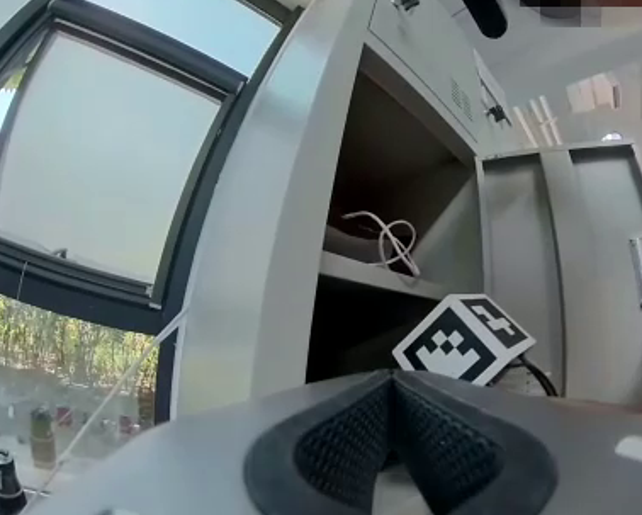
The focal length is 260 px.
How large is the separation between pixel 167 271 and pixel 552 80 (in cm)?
228.6

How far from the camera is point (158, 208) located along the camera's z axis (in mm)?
796

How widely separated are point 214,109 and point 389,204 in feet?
2.705

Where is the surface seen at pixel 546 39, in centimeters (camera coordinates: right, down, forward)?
(140.3, -152.5, 95.4)

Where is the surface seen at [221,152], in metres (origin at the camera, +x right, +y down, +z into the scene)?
(-0.341, -0.341, 0.832)

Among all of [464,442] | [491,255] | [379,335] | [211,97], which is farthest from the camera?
[211,97]

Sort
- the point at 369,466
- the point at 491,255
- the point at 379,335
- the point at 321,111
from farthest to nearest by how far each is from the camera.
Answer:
the point at 379,335, the point at 491,255, the point at 321,111, the point at 369,466

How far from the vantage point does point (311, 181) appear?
6.25 inches

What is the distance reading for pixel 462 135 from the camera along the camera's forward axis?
0.310 meters

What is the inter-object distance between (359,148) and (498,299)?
31.0 centimetres

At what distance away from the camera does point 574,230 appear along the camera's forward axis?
216 millimetres

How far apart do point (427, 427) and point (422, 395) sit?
0.012 meters

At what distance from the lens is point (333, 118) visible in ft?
0.579

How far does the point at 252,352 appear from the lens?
0.417 feet

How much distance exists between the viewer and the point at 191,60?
783mm

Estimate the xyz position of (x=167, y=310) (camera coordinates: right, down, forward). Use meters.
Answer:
(-0.420, 0.140, 0.683)

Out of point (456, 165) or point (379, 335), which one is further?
point (379, 335)

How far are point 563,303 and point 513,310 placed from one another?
0.205ft

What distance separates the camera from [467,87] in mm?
371

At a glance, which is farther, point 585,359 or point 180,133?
point 180,133

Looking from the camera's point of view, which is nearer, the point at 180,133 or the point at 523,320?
the point at 523,320

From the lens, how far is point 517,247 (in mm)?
270

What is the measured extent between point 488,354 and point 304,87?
0.255 metres
